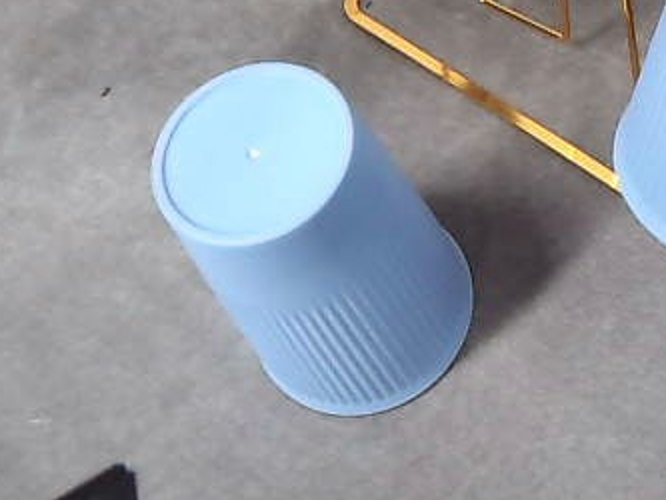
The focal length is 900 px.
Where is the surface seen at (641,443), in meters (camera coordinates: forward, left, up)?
(0.276, -0.097, -0.061)

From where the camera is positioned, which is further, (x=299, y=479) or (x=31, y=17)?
(x=31, y=17)

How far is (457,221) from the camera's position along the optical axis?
33.1cm

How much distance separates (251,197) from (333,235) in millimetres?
23

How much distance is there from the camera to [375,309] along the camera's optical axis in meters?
0.262

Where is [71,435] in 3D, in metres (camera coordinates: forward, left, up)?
(0.339, 0.095, -0.068)

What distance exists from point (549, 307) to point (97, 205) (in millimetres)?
192

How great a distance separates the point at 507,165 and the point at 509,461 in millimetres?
112

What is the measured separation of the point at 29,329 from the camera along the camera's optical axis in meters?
0.365

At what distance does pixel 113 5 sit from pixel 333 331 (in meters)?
0.238

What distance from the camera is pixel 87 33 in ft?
1.408

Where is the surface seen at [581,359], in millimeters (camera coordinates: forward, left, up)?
(293, -83, -36)

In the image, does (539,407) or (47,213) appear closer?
(539,407)

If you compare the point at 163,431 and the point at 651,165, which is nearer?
the point at 651,165

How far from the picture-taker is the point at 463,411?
0.977ft

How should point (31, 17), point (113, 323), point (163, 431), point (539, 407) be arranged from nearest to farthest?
1. point (539, 407)
2. point (163, 431)
3. point (113, 323)
4. point (31, 17)

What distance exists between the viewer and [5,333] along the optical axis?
0.368 meters

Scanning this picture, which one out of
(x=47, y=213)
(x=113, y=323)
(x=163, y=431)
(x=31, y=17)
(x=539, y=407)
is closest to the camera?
(x=539, y=407)

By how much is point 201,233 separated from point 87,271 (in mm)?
152

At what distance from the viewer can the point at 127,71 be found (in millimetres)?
412

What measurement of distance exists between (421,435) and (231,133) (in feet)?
0.400

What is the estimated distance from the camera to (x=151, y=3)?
0.426 m

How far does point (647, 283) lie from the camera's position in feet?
0.979
